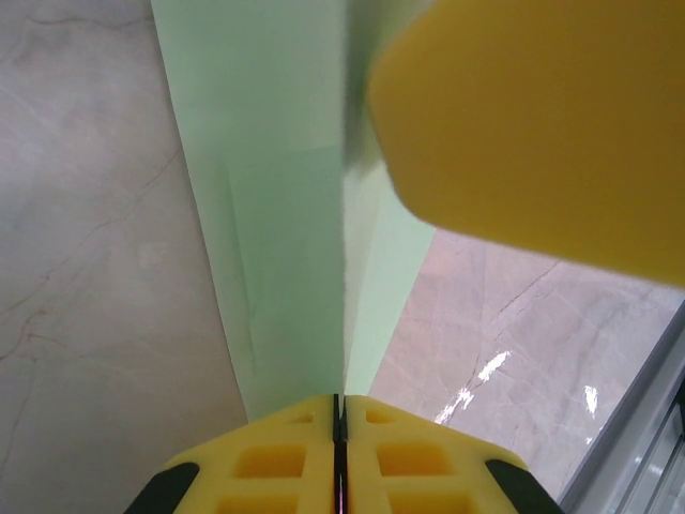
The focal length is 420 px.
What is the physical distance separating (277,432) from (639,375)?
24.0 centimetres

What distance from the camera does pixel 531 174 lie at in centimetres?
2.9

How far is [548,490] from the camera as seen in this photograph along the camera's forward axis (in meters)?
0.172

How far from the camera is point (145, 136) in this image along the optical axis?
78 millimetres

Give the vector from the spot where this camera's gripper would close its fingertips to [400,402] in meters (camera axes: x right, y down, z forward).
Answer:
(0.018, 0.006, 0.027)

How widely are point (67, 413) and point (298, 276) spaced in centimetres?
5.3

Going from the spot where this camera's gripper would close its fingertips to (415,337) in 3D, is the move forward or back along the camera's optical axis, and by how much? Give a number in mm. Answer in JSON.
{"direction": "forward", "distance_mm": 30}

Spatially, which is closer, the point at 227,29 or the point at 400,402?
the point at 227,29

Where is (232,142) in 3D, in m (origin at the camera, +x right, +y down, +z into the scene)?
(-0.022, -0.025, 0.090)

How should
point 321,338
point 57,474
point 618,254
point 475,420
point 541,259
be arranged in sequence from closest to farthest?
1. point 618,254
2. point 57,474
3. point 321,338
4. point 475,420
5. point 541,259

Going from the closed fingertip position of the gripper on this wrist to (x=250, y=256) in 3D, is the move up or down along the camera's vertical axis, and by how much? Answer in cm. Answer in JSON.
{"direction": "up", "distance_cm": 3.6}

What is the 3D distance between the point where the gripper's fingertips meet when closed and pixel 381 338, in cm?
2.9

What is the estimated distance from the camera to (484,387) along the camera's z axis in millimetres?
144

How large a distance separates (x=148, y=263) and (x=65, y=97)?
3.1 centimetres

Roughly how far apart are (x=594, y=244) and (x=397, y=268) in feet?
0.297

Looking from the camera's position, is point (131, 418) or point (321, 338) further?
point (321, 338)

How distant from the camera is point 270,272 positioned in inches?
3.89

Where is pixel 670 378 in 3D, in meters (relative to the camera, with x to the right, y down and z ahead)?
(0.213, 0.077, 0.265)

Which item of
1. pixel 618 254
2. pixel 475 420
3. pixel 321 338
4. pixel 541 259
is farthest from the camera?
pixel 541 259

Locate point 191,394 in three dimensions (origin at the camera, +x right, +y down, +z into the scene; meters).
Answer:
(-0.029, 0.027, 0.084)

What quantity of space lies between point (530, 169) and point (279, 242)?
76 millimetres

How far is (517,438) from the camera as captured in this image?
0.515 ft

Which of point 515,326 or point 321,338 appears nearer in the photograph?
point 321,338

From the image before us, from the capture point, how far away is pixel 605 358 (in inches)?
7.96

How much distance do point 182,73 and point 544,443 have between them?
18.2 centimetres

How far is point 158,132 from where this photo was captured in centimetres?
8.0

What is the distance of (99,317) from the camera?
7.4 cm
